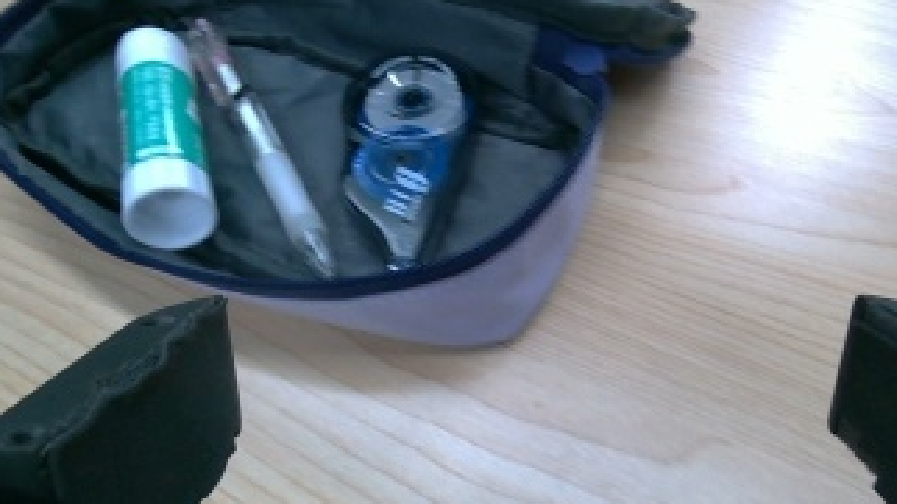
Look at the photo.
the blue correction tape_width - 3 cm
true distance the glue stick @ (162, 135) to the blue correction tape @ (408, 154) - 8 cm
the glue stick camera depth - 19 cm
